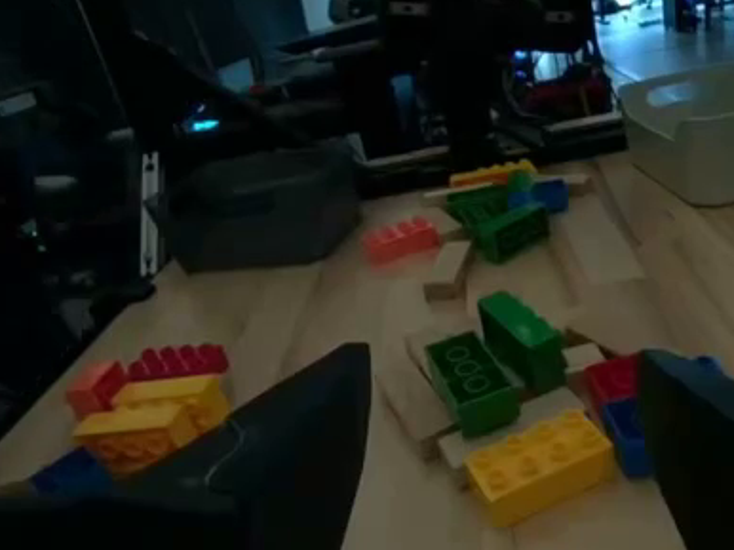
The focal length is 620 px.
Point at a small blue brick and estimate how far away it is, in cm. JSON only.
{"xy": [622, 421], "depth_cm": 29.4}
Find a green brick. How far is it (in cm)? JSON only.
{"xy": [478, 392], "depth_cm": 30.9}
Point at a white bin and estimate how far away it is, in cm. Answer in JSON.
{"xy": [727, 124], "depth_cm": 50.2}
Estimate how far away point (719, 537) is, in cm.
8.1
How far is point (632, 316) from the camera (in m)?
0.412
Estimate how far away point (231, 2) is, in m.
3.401
